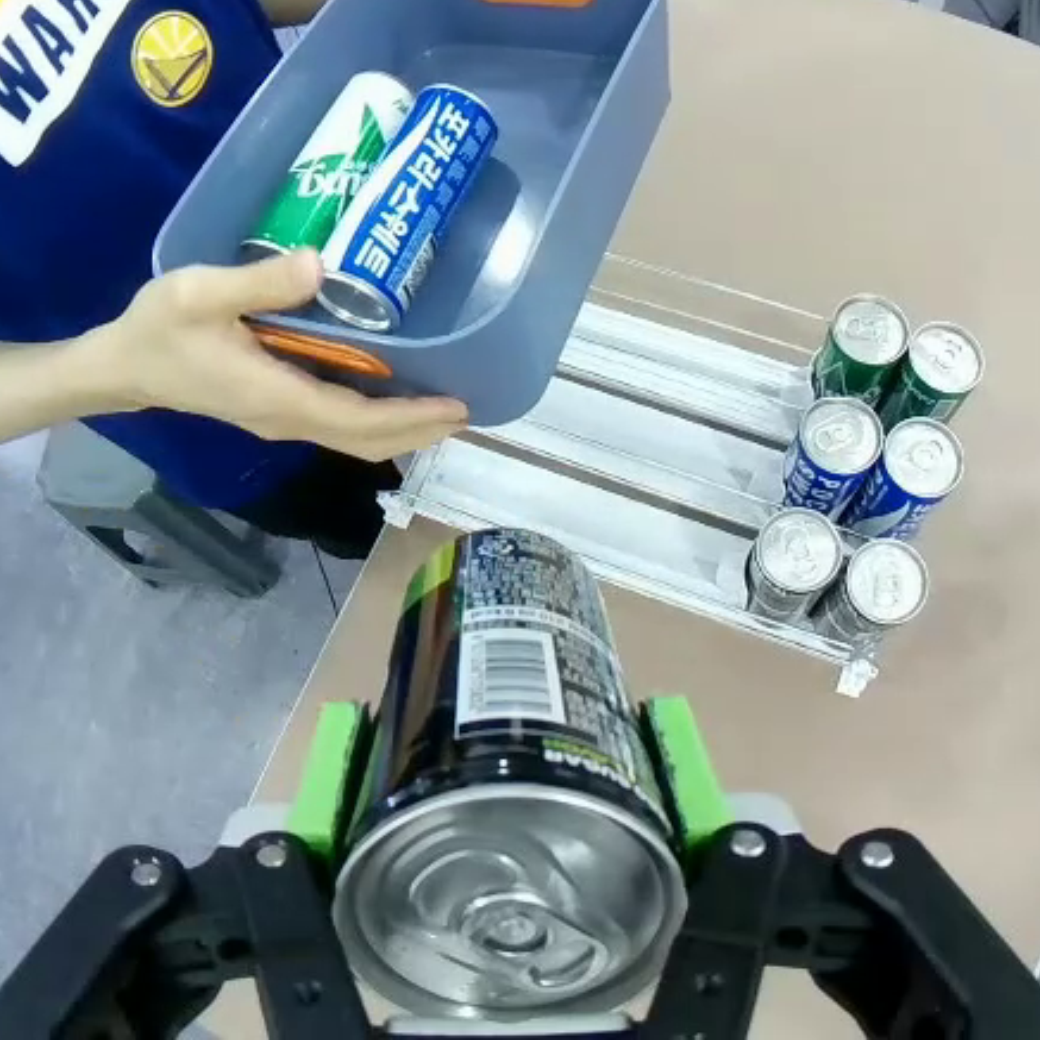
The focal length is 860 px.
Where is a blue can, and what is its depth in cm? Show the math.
Location: (417, 193)
Edges: (362, 183), (446, 228)
Span in the image = sqrt((446 - 362)**2 + (228 - 183)**2) = 95 px
Real span ~ 5.1 cm
Depth = focal length * real span / span in the image = 860 * 5.1 / 95 = 46.2 cm
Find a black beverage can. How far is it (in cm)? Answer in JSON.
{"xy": [508, 686], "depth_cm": 12.5}
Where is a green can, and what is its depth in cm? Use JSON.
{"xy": [322, 165], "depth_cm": 44.9}
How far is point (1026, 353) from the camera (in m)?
0.635
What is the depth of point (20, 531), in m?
1.724
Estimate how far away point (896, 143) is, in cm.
72.6
